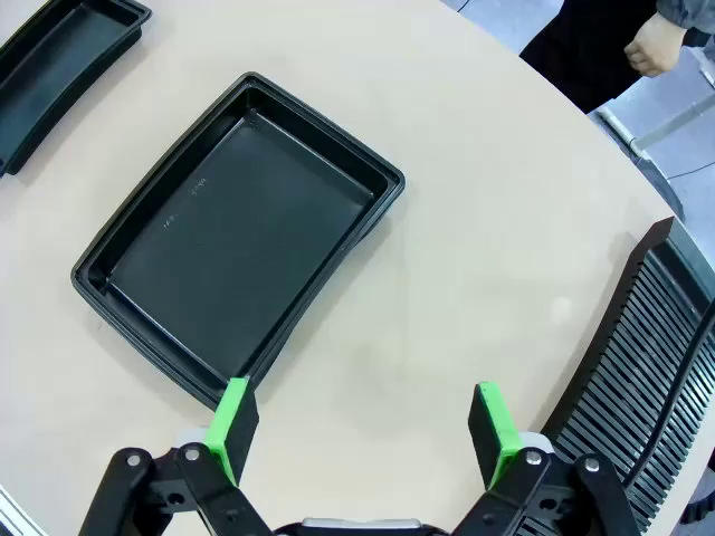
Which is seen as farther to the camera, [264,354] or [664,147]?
[664,147]

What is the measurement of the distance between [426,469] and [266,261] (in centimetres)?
18.2

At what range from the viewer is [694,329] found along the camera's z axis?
0.942 feet

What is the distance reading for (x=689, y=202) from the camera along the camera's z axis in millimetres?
1394

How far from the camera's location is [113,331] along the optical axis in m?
0.238

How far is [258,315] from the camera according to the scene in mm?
254

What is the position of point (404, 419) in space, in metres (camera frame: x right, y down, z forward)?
(0.033, 0.096, 0.260)

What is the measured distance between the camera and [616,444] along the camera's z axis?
0.262m

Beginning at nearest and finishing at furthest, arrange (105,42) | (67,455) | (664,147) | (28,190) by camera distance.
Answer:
1. (67,455)
2. (28,190)
3. (105,42)
4. (664,147)

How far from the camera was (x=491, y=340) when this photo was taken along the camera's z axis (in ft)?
0.914

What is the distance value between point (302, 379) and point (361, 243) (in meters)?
0.100

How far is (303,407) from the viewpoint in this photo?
25.1 centimetres

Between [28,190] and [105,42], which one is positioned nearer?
[28,190]

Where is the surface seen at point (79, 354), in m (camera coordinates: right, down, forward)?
(-0.195, 0.054, 0.231)

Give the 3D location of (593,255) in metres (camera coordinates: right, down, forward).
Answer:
(0.206, -0.020, 0.306)

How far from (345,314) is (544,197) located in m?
0.193

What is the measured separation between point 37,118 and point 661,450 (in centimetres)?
60.2

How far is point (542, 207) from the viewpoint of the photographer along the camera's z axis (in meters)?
0.304

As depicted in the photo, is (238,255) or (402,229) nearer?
(238,255)

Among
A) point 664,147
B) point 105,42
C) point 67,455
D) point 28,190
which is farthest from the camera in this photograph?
point 664,147

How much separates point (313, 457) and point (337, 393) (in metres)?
0.047

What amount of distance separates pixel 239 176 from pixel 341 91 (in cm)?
10.7

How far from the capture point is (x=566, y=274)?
0.977ft
